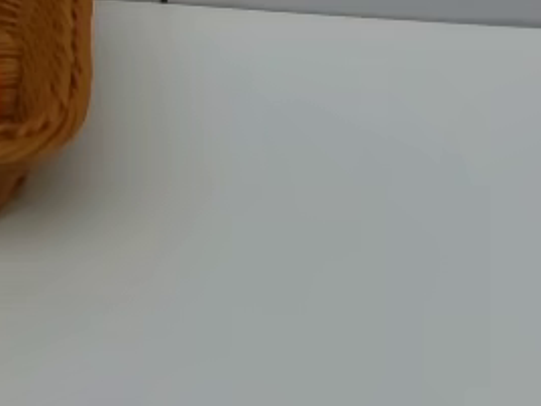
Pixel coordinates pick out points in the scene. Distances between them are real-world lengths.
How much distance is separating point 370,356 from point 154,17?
0.271m

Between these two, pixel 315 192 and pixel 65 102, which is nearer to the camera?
pixel 65 102

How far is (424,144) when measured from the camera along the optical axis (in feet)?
2.097

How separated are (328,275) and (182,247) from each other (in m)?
0.068

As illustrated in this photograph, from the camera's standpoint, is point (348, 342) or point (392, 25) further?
point (392, 25)

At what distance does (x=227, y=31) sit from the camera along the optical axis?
0.697 metres

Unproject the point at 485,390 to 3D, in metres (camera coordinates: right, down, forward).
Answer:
(0.090, 0.079, 0.510)

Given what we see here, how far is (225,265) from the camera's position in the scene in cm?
54.7

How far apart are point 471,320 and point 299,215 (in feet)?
0.318

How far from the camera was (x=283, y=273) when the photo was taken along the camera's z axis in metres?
0.549

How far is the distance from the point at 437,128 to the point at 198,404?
23.8 centimetres

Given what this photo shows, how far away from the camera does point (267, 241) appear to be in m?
0.564

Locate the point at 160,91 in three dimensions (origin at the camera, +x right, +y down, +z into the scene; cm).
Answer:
(-5.8, -5.8, 64.4)

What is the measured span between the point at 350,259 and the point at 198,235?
7.1 centimetres

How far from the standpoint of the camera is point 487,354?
527 millimetres

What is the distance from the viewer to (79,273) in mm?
531

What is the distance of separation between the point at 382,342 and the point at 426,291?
41 millimetres

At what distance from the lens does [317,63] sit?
0.684 m

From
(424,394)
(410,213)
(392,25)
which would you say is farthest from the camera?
(392,25)

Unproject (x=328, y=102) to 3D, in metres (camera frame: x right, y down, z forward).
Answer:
(0.031, -0.054, 0.658)

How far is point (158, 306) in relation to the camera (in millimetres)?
523

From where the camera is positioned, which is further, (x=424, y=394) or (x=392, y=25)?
(x=392, y=25)

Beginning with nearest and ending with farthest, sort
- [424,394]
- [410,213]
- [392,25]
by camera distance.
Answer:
[424,394]
[410,213]
[392,25]
